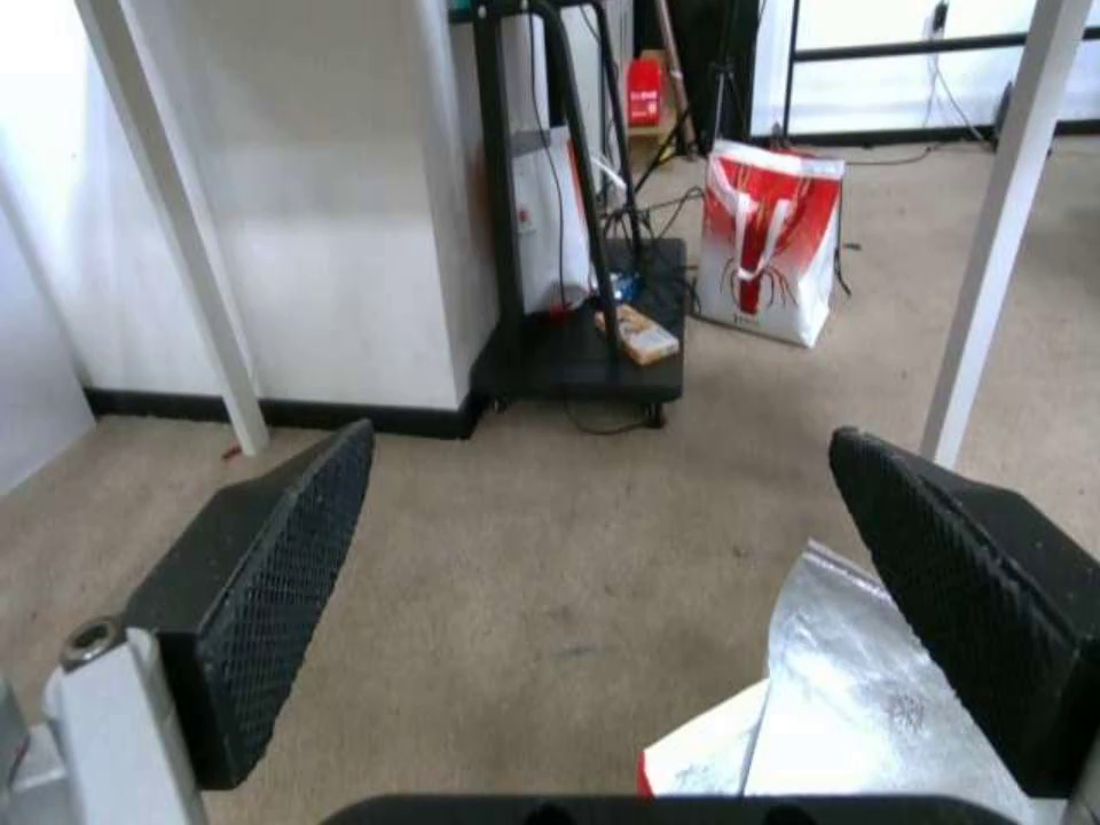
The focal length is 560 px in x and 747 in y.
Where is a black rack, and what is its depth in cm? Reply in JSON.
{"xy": [536, 356], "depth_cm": 112.6}
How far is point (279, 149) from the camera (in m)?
0.915
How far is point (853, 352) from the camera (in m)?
1.212
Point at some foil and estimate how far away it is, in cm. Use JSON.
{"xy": [865, 717], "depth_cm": 38.1}
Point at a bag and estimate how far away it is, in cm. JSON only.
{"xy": [774, 202], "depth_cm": 115.8}
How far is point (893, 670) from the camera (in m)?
0.358
